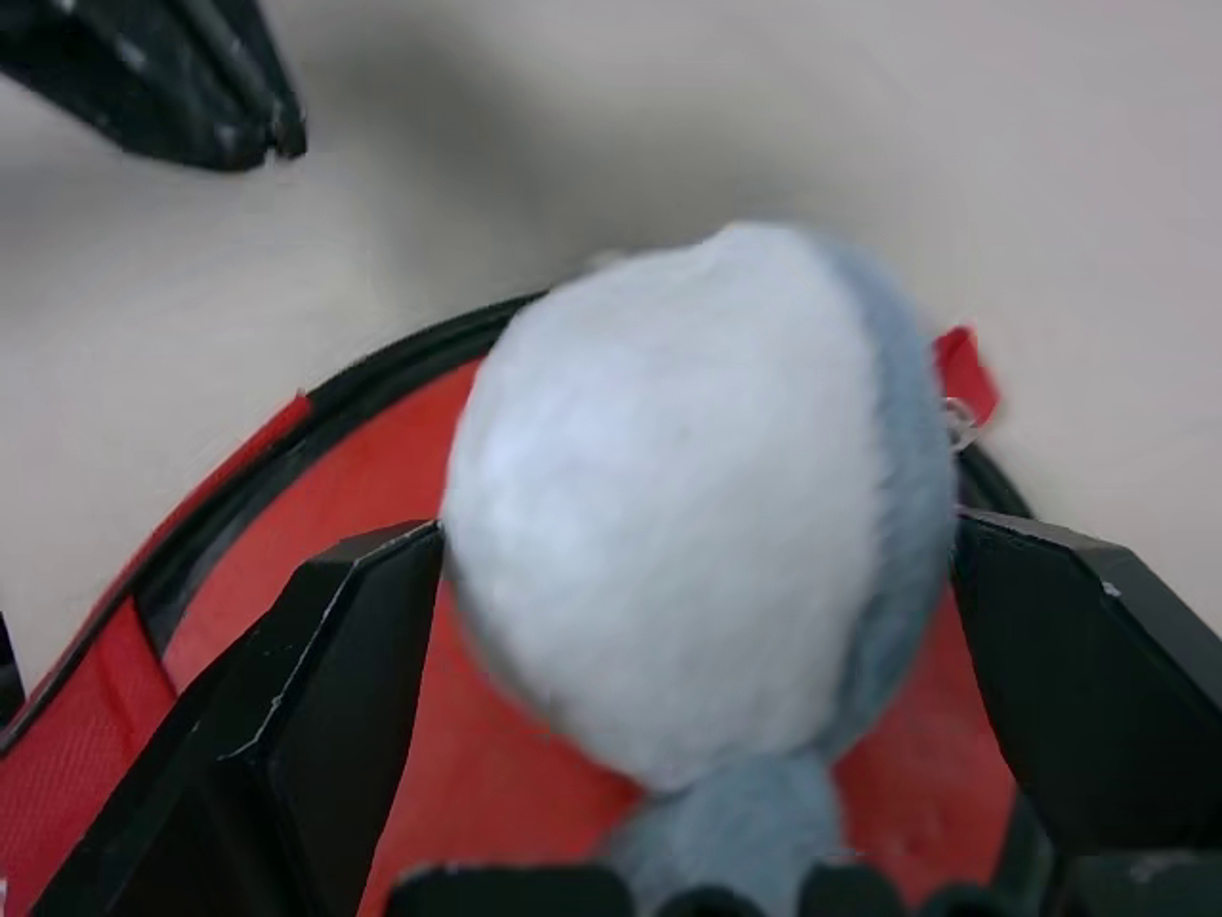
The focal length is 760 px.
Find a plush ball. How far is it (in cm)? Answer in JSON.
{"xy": [688, 495], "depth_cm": 7.9}
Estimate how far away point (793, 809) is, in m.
0.075
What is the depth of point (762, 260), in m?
0.090
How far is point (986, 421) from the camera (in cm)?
17.3
